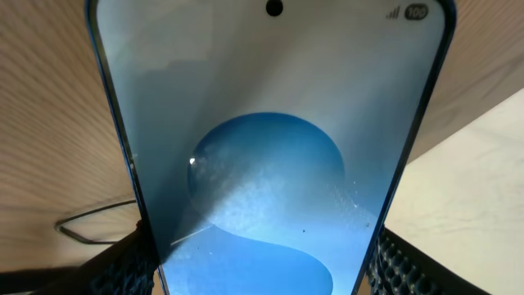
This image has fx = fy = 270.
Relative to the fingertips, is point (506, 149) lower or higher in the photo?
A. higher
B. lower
A
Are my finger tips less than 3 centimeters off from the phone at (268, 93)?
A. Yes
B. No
B
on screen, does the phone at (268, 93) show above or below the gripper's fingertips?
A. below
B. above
B
